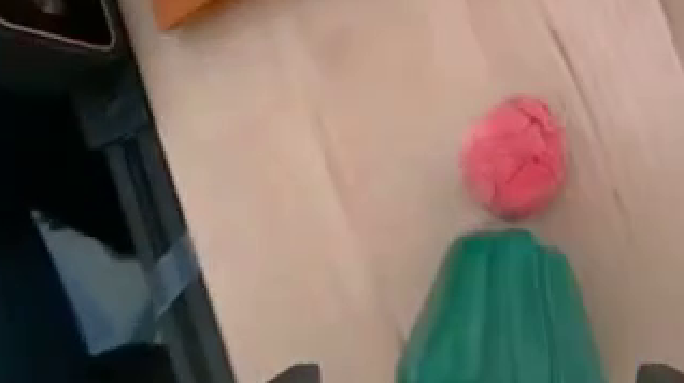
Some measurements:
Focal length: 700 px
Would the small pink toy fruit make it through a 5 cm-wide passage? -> Yes.
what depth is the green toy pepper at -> 15.1 cm.
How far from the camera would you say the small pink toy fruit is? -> 17.2 cm.
